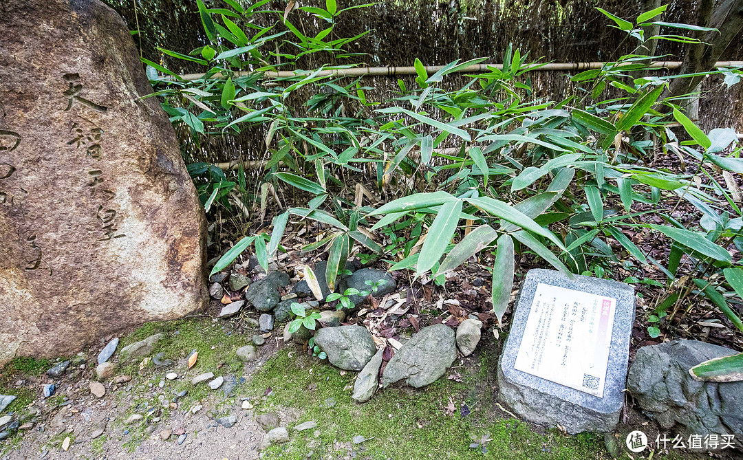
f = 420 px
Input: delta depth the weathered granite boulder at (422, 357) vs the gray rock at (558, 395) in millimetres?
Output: Subtracting the depth of the gray rock at (558, 395) from that of the weathered granite boulder at (422, 357) gives 178 mm.
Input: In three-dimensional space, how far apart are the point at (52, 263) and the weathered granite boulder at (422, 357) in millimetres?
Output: Measured point to point, the point at (52, 263) and the weathered granite boulder at (422, 357) are 1154 mm apart.
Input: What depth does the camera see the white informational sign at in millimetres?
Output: The white informational sign lies at roughly 1058 mm from the camera.
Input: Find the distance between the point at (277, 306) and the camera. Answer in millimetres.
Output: The depth of the point at (277, 306) is 1461 mm.
